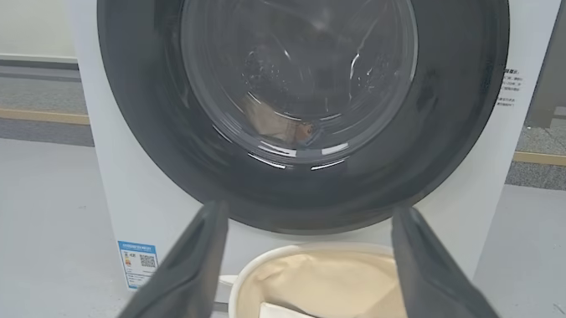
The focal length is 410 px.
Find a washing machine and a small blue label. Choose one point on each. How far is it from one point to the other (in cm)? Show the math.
Washing machine: pixel (311, 15), depth: about 51.7 cm
Small blue label: pixel (136, 253), depth: about 70.6 cm
Difference across the image: about 45.7 cm
Depth difference = 70.6 - 51.7 = 18.9 cm
Total distance = sqrt(difference across the image^2 + depth difference^2) = sqrt(45.7^2 + 18.9^2) = 49.5 cm
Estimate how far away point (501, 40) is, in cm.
44.9
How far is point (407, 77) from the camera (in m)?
0.506
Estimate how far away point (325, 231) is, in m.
0.587
